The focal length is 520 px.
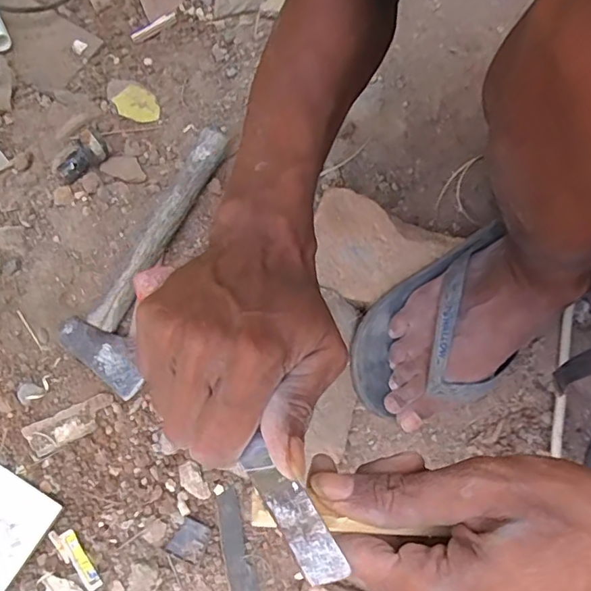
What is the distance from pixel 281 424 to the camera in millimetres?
213

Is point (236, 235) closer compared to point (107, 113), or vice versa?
point (236, 235)

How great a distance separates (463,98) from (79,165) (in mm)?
433

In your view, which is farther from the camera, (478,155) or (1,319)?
(478,155)

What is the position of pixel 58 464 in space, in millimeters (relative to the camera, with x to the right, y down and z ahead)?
(-234, 167, 466)

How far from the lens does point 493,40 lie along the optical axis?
0.686 metres

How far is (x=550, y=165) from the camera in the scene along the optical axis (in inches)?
8.21

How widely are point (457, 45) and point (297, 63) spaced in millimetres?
443

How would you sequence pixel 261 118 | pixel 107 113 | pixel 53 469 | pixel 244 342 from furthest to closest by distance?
pixel 107 113, pixel 53 469, pixel 261 118, pixel 244 342

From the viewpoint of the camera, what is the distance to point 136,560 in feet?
1.498

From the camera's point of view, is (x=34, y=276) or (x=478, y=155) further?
(x=478, y=155)

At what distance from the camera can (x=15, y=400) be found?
18.54 inches

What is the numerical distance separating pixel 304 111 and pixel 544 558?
0.240m

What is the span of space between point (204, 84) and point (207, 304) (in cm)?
49.3

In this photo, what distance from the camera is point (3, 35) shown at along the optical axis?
1.925ft

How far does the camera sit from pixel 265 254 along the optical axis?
0.266m

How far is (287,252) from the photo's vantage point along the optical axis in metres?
0.270

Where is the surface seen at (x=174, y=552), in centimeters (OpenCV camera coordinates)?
(-11.7, 24.9, 46.6)

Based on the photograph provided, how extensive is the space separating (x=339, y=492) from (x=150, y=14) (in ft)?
2.088

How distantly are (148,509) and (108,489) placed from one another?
0.046 m

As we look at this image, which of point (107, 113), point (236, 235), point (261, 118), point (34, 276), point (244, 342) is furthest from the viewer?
point (107, 113)

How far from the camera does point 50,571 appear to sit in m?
0.430

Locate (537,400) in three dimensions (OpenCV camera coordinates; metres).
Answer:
(0.243, 0.113, 0.580)
